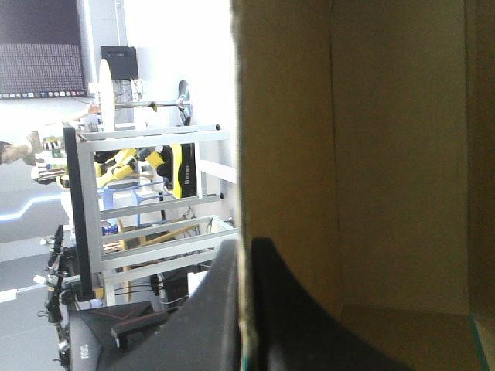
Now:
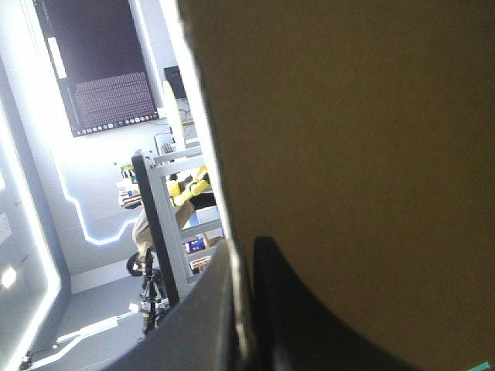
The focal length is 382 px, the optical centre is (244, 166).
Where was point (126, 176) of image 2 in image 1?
[47, 148]
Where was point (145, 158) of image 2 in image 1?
[76, 131]
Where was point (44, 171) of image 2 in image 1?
out of view
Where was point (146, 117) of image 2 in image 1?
[72, 93]
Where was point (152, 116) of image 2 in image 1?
[80, 93]
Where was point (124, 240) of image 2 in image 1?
[25, 219]
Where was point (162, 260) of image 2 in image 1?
[80, 238]
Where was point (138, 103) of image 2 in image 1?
[66, 76]
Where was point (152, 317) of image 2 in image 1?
[58, 291]
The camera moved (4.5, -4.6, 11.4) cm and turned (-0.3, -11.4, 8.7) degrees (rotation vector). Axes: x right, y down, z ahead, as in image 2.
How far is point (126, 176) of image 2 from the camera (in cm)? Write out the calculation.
In image 1: (47, 148)
Lens distortion: small
Corrected for the turn = (47, 148) rotated by (0.3, 11.4, -8.7) degrees = (135, 170)
Disparity in x = 135 − 126 = 9 px, too small to triangulate
Depth by eye ≈ 318.6 cm
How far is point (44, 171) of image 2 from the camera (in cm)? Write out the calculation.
In image 1: out of view, so can't triangulate
Depth by eye ≈ 608.7 cm
